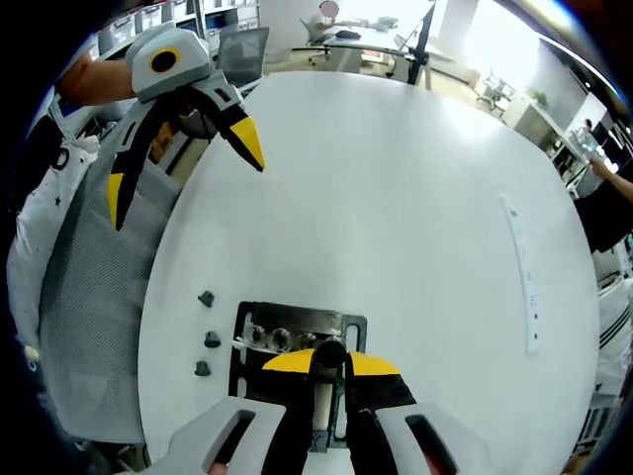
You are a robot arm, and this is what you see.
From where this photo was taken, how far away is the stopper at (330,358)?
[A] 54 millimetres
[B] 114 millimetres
[B]
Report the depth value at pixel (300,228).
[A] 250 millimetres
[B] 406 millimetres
[A]
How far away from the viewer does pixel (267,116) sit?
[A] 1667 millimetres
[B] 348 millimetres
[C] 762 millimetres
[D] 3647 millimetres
[B]
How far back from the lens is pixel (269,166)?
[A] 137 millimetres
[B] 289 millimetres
[B]
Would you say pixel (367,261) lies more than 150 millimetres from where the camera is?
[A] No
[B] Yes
[B]
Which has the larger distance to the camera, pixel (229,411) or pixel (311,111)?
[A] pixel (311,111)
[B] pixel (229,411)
[A]
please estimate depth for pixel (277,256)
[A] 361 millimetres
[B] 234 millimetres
[B]
